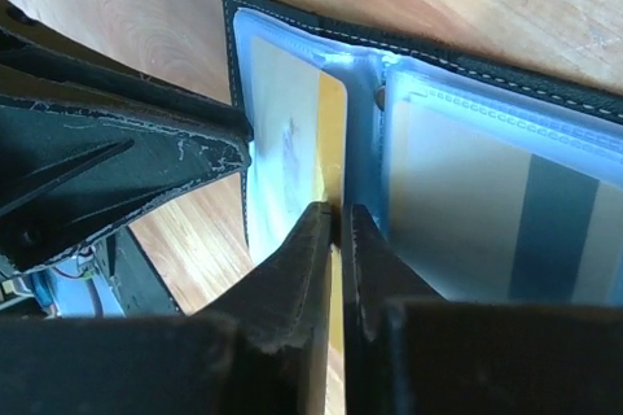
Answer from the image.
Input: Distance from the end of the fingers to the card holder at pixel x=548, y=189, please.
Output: 6.5 cm
